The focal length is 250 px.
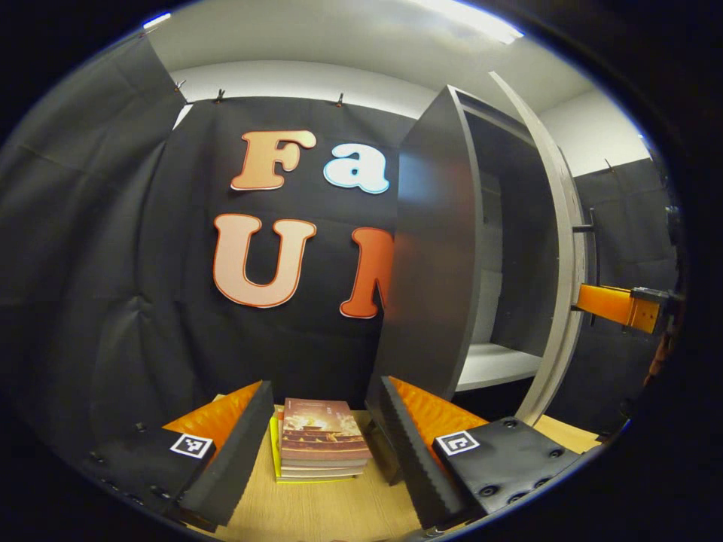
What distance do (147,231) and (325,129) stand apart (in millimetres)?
786

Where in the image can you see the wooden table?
[324,512]

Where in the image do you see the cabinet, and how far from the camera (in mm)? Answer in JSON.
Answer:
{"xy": [437, 263], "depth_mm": 417}

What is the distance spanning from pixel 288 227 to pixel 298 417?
1.966 ft

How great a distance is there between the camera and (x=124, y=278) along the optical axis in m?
0.489

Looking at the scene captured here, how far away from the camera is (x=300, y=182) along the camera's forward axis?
742 millimetres

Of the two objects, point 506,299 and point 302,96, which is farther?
point 302,96

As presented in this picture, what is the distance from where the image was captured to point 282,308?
0.691 metres

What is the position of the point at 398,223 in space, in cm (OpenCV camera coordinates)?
(10.1, -14.6, 64.6)

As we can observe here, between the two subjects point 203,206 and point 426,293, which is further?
point 203,206

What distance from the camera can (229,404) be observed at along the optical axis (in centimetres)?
10.1

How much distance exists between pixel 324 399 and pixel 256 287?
0.483 metres

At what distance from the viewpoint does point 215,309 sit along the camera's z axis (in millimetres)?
663

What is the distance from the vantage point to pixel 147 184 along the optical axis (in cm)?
55.7

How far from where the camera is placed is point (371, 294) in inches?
29.18

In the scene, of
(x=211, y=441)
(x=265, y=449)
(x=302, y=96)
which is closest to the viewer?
(x=211, y=441)

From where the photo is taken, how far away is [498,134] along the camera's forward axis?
0.428 meters

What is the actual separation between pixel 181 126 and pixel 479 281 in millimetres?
1164

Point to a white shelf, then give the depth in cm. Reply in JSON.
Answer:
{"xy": [497, 364], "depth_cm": 41.3}

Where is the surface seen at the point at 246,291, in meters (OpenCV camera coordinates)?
(-0.341, 0.070, 0.669)
